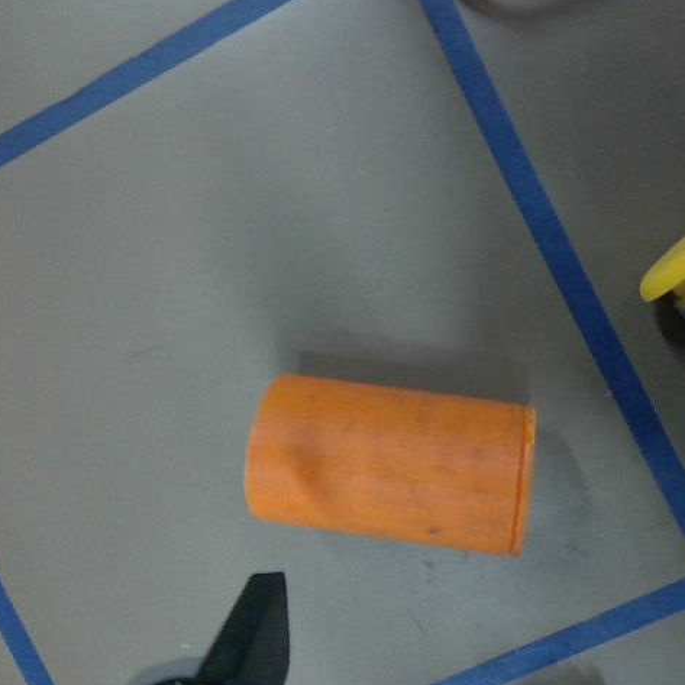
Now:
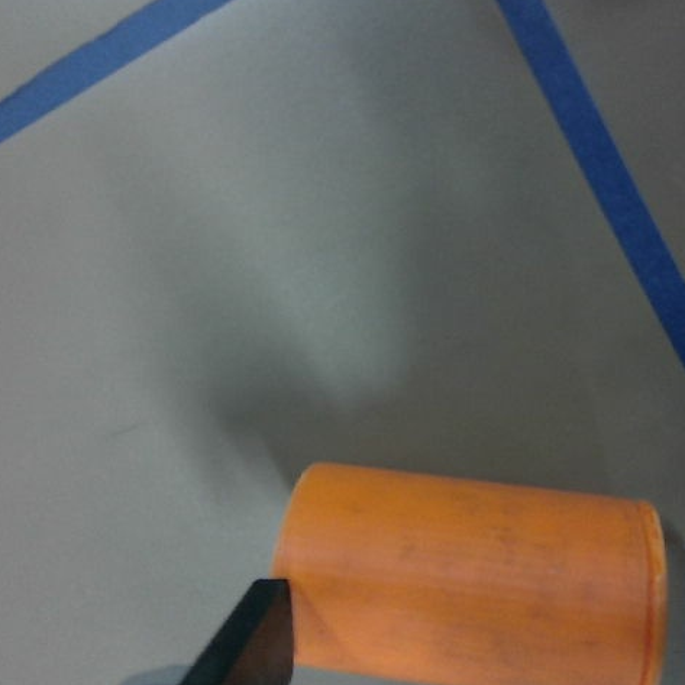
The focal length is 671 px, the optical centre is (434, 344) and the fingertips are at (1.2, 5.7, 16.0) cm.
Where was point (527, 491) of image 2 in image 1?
[444, 392]
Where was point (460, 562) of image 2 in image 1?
[387, 433]
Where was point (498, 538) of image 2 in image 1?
[416, 418]
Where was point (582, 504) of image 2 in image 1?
[482, 401]
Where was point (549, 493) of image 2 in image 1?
[460, 394]
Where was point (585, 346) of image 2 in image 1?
[498, 296]
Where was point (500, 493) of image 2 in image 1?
[421, 394]
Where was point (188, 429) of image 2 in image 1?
[192, 352]
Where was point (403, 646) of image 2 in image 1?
[343, 495]
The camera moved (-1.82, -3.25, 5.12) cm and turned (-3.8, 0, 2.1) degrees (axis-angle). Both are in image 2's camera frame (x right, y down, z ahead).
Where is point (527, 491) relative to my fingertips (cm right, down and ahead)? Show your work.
Match in image 1: (444, 392)
Lens distortion: small
With the camera's turn undone = (444, 392) rotated by (3.8, 0, -2.1) degrees = (445, 347)
Shift in y = 347 - 491 = -144 px
Pixels from centre = 347 - 344 = 3 px
Depth = (focal length * move down - pixels from centre * move ahead) / shift = (671 * (-3.25) - 3 * 5.12) / (-144) = (-2180.75 - 15.36) / (-144) = -2196.11 / (-144) = 15.3 cm
Right of the camera = (x - centre x) * depth / focal length = (527 - 434) * 15.3 / 671 = 2.1 cm
Down from the camera = (y - centre y) * depth / focal length = (491 - 344) * 15.3 / 671 = 3.4 cm
From the fingertips = (right, down, depth) - fingertips = (2.1, 3.4, 15.3) - (1.2, 5.7, 16.0) = (0.9, -2.3, -0.7) cm
Between the fingers? no
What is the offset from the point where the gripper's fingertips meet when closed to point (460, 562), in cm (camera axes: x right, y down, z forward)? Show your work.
Match in image 1: (387, 433)
Lens distortion: small
With the camera's turn undone = (387, 433) rotated by (3.8, 0, -2.1) degrees = (390, 390)
Shift in y = 390 - 562 = -172 px
Pixels from centre = 390 - 344 = 46 px
Depth = (focal length * move down - pixels from centre * move ahead) / shift = (671 * (-3.25) - 46 * 5.12) / (-172) = (-2180.75 - 235.52) / (-172) = -2416.27 / (-172) = 14.0 cm
Right of the camera = (x - centre x) * depth / focal length = (460 - 434) * 14.0 / 671 = 0.5 cm
Down from the camera = (y - centre y) * depth / focal length = (562 - 344) * 14.0 / 671 = 4.5 cm
From the fingertips = (right, down, depth) - fingertips = (0.5, 4.5, 14.0) - (1.2, 5.7, 16.0) = (-0.7, -1.2, -2.0) cm
Between the fingers? maybe
